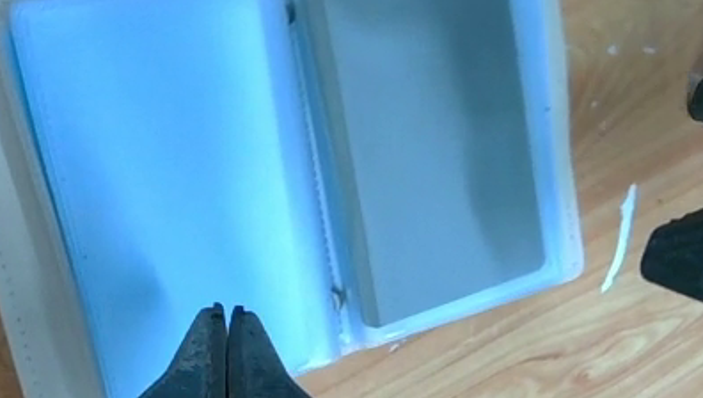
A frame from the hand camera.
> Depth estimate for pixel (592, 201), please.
It's roughly 24.0 cm from the lens.
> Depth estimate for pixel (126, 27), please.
It's roughly 15.6 cm from the lens.
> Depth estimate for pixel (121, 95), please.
It's roughly 15.7 cm from the lens.
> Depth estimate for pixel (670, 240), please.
It's roughly 17.2 cm from the lens.
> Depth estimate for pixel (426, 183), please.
It's roughly 19.6 cm from the lens.
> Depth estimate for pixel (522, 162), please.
It's roughly 20.8 cm from the lens.
